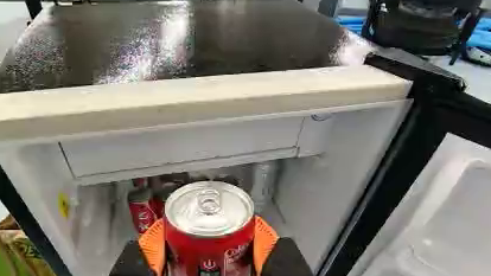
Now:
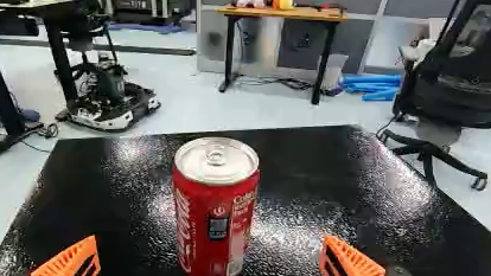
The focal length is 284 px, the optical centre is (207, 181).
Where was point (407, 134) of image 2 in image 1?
hidden
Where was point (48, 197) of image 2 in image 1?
moved
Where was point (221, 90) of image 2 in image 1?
hidden
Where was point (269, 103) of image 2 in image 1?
hidden
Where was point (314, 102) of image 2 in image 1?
hidden
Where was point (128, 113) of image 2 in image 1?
hidden
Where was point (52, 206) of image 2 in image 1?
moved
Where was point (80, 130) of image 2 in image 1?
hidden
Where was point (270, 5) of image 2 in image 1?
out of view
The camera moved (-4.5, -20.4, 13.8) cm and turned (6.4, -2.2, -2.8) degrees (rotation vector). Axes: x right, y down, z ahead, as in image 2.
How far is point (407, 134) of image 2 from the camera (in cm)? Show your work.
Match in image 1: hidden, so can't triangulate
Depth ≈ 207.4 cm
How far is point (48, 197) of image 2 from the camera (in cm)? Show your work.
Match in image 1: it moved, so can't triangulate
Depth ≈ 29.9 cm
